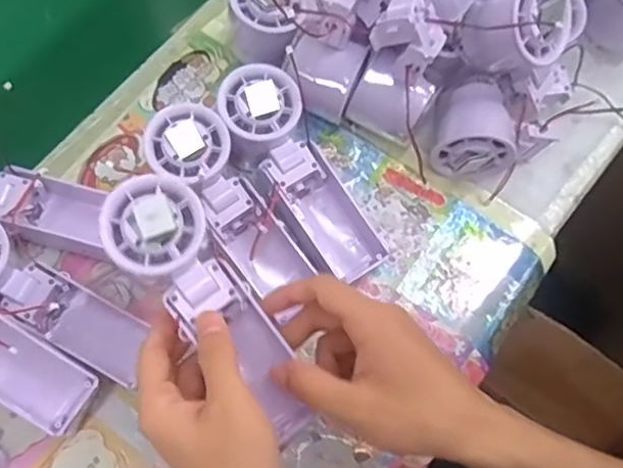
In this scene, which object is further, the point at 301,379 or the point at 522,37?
the point at 522,37

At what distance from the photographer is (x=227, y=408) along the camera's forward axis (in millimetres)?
283

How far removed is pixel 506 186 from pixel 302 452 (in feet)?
0.857

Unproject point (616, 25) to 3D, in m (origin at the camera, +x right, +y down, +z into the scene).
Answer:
(0.246, -0.166, 0.536)

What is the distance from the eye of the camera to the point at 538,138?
18.18 inches

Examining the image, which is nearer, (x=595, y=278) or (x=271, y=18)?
(x=271, y=18)

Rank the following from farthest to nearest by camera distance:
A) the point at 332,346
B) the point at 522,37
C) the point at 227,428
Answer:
the point at 522,37
the point at 332,346
the point at 227,428

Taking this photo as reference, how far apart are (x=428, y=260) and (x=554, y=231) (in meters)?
0.107

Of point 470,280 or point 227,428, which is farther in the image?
point 470,280

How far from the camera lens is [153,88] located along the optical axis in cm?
47.9

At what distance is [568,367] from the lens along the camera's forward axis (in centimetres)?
70.6

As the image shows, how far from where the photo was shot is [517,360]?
0.762 meters

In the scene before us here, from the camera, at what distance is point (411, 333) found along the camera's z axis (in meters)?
0.318

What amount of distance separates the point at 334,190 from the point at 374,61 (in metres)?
0.095

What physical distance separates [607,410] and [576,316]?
0.766 feet

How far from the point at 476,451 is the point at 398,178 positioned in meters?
0.238

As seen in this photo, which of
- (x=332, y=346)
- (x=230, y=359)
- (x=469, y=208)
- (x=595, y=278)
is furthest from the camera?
(x=595, y=278)

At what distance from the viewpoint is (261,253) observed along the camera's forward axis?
1.408 feet

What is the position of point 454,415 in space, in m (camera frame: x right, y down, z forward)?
(0.073, 0.094, 0.299)

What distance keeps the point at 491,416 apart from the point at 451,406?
0.078 ft

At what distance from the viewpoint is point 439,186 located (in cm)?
48.4

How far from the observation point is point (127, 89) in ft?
1.598

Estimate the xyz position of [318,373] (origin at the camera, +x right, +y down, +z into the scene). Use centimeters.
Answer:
(0.3, 7.7, 31.6)
